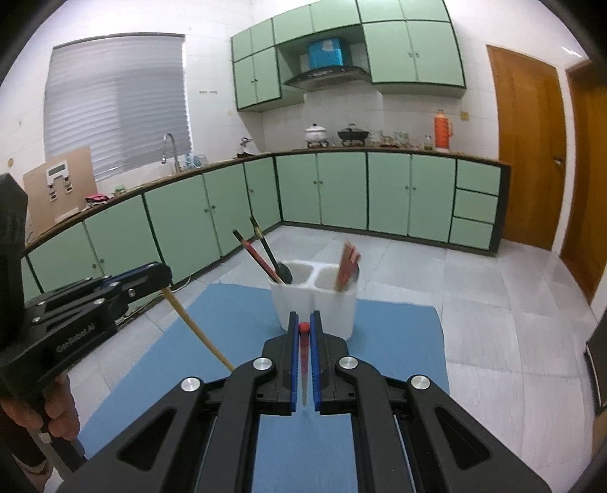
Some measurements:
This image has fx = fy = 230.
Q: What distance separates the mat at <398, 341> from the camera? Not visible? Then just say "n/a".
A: Approx. 38 cm
